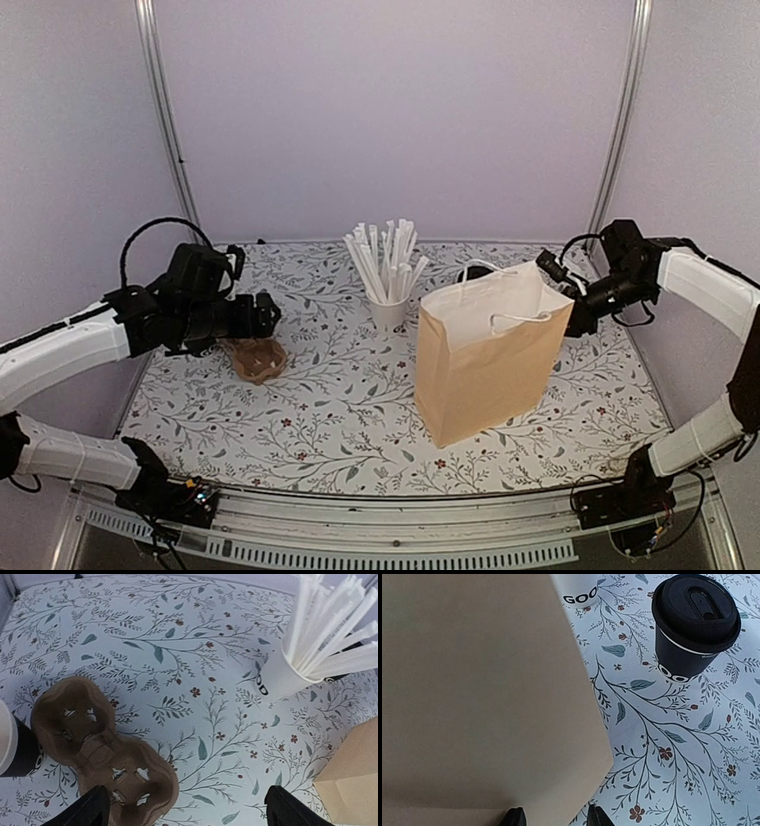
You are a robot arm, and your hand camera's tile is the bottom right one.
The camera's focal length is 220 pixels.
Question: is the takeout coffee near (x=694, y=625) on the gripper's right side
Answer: yep

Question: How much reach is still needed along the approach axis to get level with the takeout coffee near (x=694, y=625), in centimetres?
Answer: 9.4 cm

